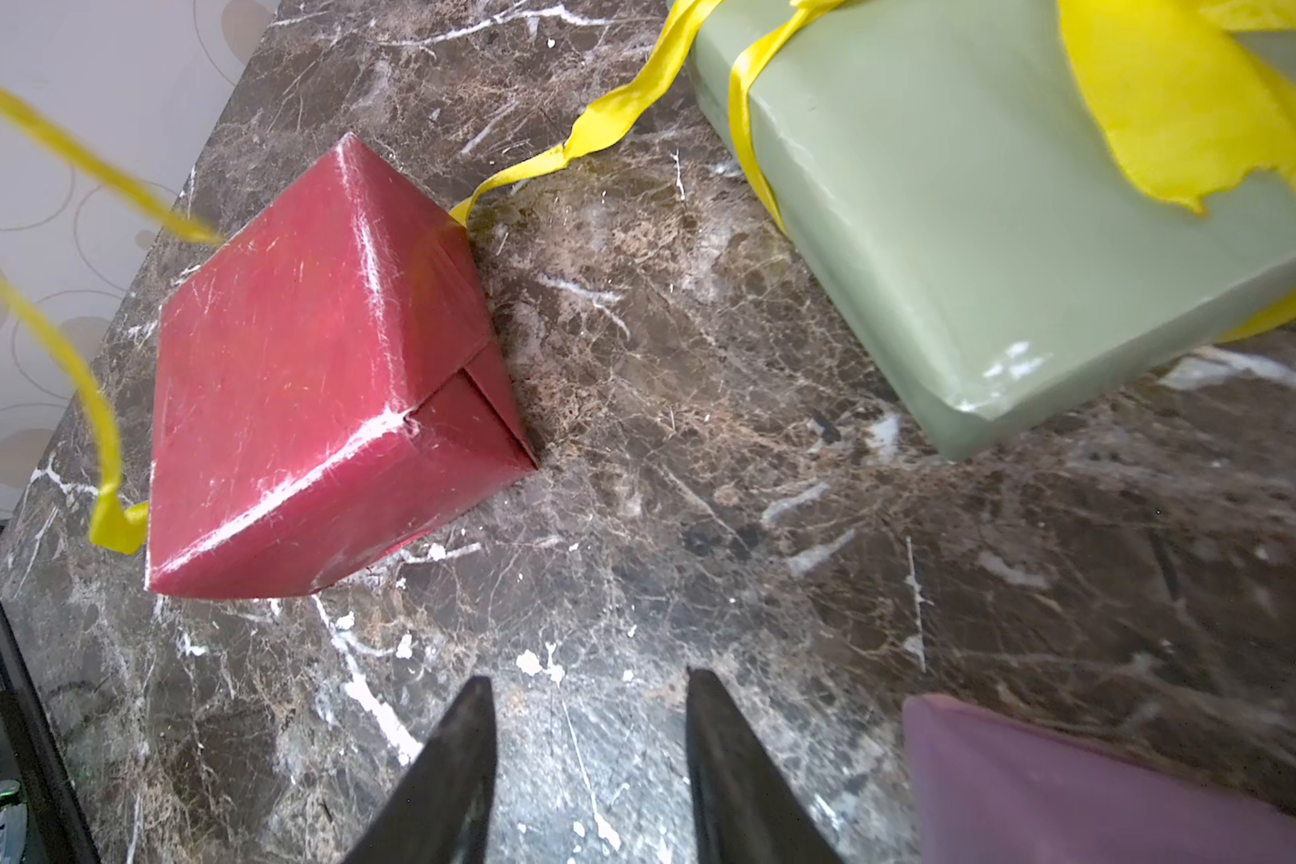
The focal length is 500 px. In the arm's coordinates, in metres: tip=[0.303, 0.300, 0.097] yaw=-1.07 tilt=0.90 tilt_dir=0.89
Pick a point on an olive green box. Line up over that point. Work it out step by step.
Olive green box: at (961, 262)
Spot straight below the gripper: (700, 660)
Offset right in the image: about 0.077 m
Offset up in the image: about 0.081 m
Image right, in the arm's axes = (cos(yaw), sin(yaw)) = (cos(-1.07), sin(-1.07)) = (0.480, -0.877)
Image up, in the arm's axes = (-sin(yaw), cos(yaw)) = (0.877, 0.480)
Move = offset right * image right + offset up * image up = 0.077 * (0.480, -0.877) + 0.081 * (0.877, 0.480) = (0.108, -0.029) m
New position = tip + move = (0.303, 0.300) + (0.108, -0.029) = (0.411, 0.271) m
Distance to move = sqrt(0.108^2 + (-0.029)^2) = 0.112 m
Lined up already (within 0.02 m)? 0.112 >= 0.02, so no
